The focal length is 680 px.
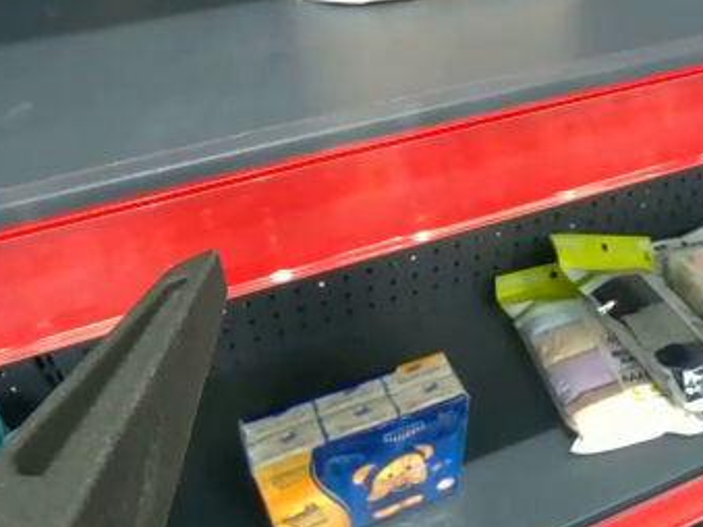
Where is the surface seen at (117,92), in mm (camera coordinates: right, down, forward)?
(-90, -67, 284)

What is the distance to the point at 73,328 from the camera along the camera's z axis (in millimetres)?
239

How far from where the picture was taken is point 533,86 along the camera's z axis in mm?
259

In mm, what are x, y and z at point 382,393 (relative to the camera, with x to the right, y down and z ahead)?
(24, 97, 506)

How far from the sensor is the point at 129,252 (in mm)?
237

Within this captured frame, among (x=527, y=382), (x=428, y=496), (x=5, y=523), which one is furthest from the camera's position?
(x=527, y=382)

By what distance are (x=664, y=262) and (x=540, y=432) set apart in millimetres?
266

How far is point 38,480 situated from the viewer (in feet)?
0.268

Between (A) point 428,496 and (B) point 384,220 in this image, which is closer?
(B) point 384,220

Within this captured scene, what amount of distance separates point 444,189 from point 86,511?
197 mm

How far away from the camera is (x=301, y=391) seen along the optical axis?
2.303 feet

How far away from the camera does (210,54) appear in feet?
1.001

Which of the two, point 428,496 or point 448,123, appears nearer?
point 448,123

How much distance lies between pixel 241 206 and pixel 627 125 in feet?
0.512

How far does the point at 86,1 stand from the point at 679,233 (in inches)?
27.15

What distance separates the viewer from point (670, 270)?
72.9 cm

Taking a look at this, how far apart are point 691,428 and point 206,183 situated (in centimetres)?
53.5

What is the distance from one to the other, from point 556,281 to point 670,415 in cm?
20.4

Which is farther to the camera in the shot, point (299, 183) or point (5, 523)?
point (299, 183)

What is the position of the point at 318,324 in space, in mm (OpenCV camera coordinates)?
(-33, 66, 734)

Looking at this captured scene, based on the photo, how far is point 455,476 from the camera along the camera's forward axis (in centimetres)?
56.4

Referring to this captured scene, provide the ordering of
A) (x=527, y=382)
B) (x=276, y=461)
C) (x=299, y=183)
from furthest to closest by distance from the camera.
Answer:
(x=527, y=382) → (x=276, y=461) → (x=299, y=183)

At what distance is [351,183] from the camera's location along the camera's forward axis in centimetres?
24.8
